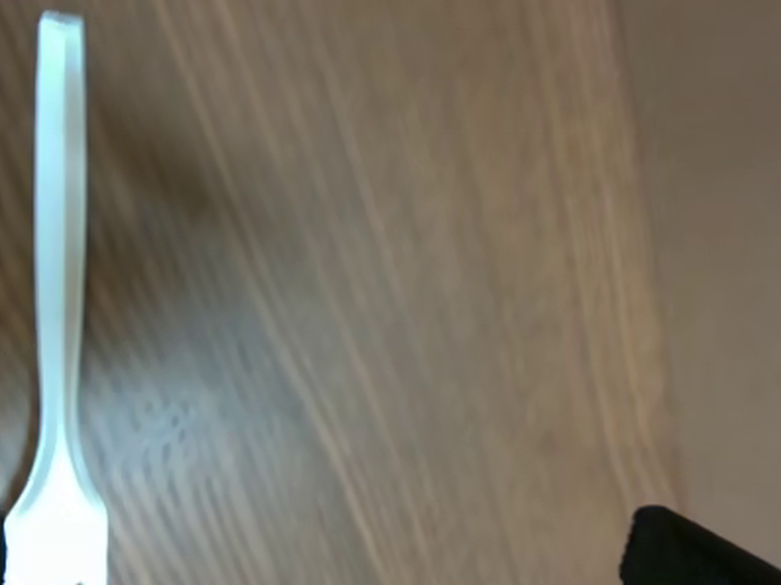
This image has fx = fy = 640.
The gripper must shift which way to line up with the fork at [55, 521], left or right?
Left.
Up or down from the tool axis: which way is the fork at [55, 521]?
Down.
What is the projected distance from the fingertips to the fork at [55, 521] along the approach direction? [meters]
0.050 meters.
